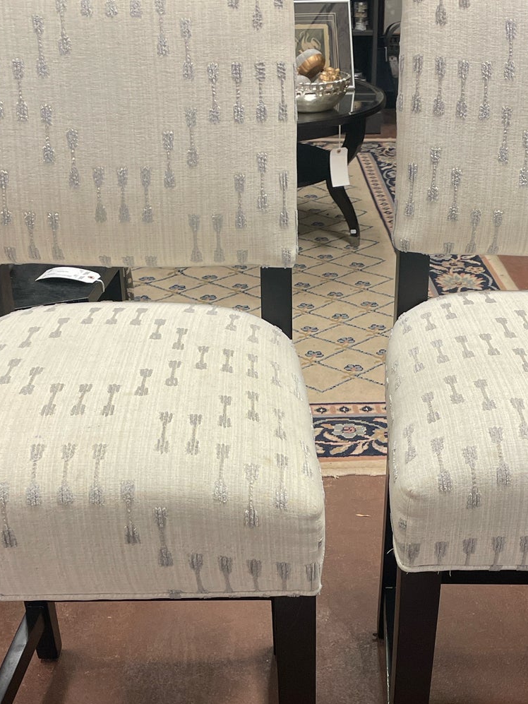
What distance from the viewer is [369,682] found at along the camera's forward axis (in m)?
1.38

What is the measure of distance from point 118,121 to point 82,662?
78cm

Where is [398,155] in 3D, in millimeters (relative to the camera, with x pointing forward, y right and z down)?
(1194, 161, -233)

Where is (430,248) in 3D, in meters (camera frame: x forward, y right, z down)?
(1.21, 0.20, -0.12)

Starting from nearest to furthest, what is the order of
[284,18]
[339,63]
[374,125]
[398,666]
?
[398,666]
[284,18]
[339,63]
[374,125]

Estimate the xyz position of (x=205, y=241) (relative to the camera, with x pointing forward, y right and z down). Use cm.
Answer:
(120, -7, -13)

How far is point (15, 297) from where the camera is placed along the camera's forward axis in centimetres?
187

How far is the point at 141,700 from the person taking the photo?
136 cm

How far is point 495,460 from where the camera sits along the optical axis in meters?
0.85

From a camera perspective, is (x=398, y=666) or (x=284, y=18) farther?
(x=284, y=18)

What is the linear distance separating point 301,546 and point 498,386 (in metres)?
0.26

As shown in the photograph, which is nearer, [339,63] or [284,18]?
[284,18]

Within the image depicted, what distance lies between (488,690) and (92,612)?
63cm

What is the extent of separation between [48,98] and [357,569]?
903 millimetres

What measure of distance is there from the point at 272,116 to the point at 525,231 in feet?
1.08

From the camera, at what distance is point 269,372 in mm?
1038

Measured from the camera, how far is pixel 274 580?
858 millimetres

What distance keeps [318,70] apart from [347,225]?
613mm

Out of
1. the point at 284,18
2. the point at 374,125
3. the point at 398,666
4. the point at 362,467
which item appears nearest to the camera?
the point at 398,666

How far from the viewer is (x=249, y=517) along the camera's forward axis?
32.8 inches

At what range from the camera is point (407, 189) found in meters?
1.18

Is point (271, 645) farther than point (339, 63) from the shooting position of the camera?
No

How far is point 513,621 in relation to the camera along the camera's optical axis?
4.94 ft
